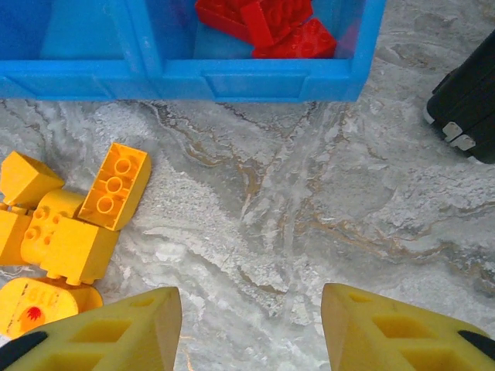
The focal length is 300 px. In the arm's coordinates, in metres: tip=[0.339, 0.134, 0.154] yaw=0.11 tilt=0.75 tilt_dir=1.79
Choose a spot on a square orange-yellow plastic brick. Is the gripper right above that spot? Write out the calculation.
Square orange-yellow plastic brick: pixel (109, 208)
Going straight down, the gripper lands at: (269, 288)
Gap right in the picture ≈ -0.121 m
Gap up in the picture ≈ 0.061 m
Picture right, in the arm's axes = (cos(yaw), sin(yaw)) = (cos(0.11), sin(0.11)) = (0.994, 0.110)
Picture up, in the arm's axes = (-sin(yaw), cos(yaw)) = (-0.110, 0.994)
Move = gap right * picture right + gap up * picture up = -0.121 * (0.994, 0.110) + 0.061 * (-0.110, 0.994) = (-0.127, 0.047) m
New position = tip + move = (0.339, 0.134) + (-0.127, 0.047) = (0.212, 0.181) m
Length of the move = sqrt((-0.127)^2 + 0.047^2) = 0.135 m
Lined up (within 0.02 m)? 0.135 >= 0.02, so no
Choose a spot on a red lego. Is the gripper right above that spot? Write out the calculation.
Red lego: pixel (310, 42)
Going straight down, the gripper lands at: (269, 288)
Gap right in the picture ≈ 0.041 m
Gap up in the picture ≈ 0.189 m
Picture right, in the arm's axes = (cos(yaw), sin(yaw)) = (cos(0.11), sin(0.11)) = (0.994, 0.110)
Picture up, in the arm's axes = (-sin(yaw), cos(yaw)) = (-0.110, 0.994)
Move = gap right * picture right + gap up * picture up = 0.041 * (0.994, 0.110) + 0.189 * (-0.110, 0.994) = (0.020, 0.192) m
New position = tip + move = (0.339, 0.134) + (0.020, 0.192) = (0.359, 0.326) m
Length of the move = sqrt(0.020^2 + 0.192^2) = 0.193 m
Lined up (within 0.02 m)? 0.193 >= 0.02, so no
